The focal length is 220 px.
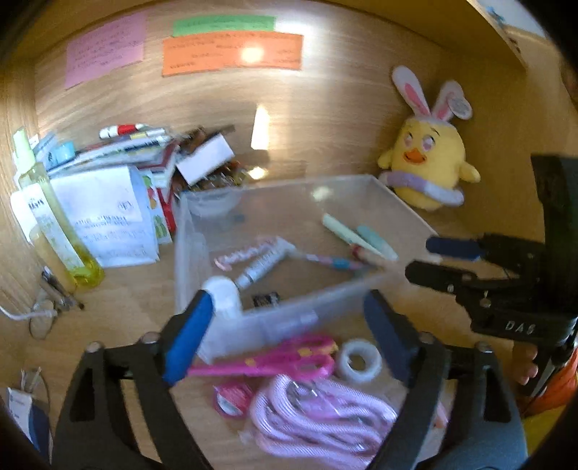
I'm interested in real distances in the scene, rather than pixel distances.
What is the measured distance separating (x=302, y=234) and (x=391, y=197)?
0.129 metres

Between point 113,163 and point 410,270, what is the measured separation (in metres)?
0.278

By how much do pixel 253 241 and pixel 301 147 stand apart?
193 millimetres

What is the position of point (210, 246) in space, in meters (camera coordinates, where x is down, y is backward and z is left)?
(0.015, -0.268, 0.099)

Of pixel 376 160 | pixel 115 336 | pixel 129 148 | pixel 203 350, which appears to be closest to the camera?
pixel 203 350

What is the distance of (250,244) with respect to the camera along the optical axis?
0.279m

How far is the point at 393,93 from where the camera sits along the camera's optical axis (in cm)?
33.3

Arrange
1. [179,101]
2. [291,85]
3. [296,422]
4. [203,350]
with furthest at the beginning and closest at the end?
1. [291,85]
2. [179,101]
3. [203,350]
4. [296,422]

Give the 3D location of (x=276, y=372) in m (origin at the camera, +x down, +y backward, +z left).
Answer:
(0.105, -0.144, 0.010)

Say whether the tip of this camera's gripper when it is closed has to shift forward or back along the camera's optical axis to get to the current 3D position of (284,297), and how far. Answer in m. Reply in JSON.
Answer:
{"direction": "forward", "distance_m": 0.092}

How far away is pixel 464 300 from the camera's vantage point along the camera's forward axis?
0.318 feet

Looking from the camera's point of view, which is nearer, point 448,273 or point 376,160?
point 448,273

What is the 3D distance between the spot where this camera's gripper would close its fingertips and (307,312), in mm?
32

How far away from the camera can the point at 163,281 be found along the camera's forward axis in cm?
22.6

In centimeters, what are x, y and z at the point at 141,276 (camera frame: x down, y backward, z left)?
(5.1, -22.6, 18.2)

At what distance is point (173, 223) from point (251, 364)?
7.93 inches

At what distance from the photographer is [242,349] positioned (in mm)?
168

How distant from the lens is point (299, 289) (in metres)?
0.231

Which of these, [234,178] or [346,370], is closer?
[346,370]

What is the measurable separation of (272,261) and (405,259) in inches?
6.63

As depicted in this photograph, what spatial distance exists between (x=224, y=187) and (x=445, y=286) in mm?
266

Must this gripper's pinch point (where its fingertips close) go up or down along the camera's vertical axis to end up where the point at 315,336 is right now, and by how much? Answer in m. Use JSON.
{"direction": "down", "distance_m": 0.057}

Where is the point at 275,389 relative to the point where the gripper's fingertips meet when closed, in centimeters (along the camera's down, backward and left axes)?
(7.7, -0.2, 0.9)

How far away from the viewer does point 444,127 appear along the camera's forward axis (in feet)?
0.936

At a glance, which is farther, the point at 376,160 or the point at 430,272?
the point at 376,160

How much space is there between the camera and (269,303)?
20.4cm

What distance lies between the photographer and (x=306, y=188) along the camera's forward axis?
0.273 m
